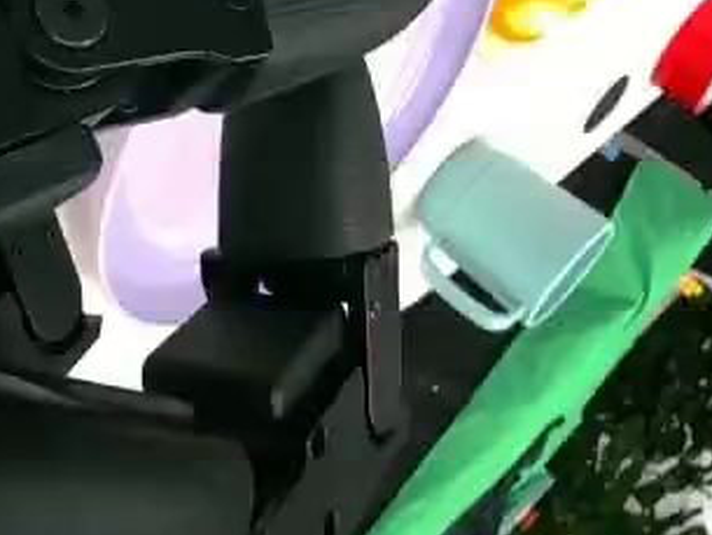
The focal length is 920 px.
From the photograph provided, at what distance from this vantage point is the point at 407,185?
1.737ft

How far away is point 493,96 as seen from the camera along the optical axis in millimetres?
542

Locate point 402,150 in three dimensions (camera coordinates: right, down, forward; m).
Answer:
(0.020, -0.053, 0.417)

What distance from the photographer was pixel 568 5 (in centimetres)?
41.4

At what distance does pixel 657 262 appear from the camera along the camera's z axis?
1168mm

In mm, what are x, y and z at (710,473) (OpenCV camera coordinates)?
(1412, 823, 3828)

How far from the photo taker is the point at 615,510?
385.3 centimetres

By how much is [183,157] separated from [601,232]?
0.971ft

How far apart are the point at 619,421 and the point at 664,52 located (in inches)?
125.61

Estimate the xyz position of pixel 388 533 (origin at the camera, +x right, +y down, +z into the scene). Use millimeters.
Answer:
(30, 261, 912)

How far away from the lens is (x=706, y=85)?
2.613ft

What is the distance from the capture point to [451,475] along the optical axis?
3.177 feet

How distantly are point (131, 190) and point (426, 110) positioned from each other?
161 mm

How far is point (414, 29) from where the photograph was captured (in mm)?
378

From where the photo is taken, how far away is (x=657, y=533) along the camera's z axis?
3.920 metres
